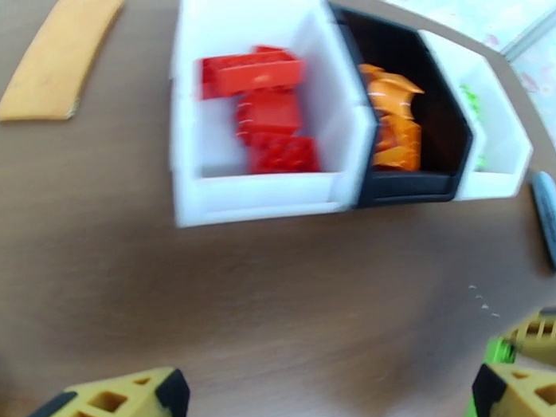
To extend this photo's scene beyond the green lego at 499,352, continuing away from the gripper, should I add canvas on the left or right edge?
right
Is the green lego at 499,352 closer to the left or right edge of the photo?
right
